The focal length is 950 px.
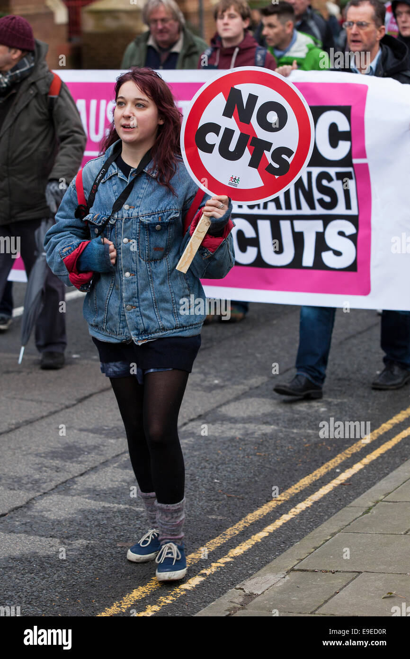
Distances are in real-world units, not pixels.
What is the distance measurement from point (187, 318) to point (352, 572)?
3.99 feet

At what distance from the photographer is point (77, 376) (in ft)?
22.7

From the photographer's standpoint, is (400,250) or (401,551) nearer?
(401,551)

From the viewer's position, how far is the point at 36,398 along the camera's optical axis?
253 inches

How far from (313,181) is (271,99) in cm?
218

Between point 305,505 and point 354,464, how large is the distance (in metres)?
0.63

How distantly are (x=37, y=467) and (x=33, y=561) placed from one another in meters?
1.11

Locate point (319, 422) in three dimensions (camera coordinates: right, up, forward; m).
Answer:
(0.72, -0.58, 5.98)

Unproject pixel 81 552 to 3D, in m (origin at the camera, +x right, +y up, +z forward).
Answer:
(-0.56, -1.01, 4.32)

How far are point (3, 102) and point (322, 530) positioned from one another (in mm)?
4047

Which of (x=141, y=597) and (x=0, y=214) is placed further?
(x=0, y=214)

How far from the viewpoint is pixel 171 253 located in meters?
3.88

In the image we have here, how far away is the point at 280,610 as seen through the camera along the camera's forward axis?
3.54 m

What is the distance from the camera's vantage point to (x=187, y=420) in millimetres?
6051

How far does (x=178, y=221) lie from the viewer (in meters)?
3.86

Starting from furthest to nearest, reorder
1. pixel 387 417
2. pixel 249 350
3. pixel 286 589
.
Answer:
pixel 249 350
pixel 387 417
pixel 286 589

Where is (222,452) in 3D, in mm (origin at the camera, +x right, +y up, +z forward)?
(100, -711, 5527)

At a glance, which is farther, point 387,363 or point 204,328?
point 204,328

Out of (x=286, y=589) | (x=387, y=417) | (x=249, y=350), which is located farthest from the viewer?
(x=249, y=350)

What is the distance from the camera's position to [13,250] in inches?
282

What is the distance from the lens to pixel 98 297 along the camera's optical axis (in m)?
3.93

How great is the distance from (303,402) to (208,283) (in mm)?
1090

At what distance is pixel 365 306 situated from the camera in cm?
613
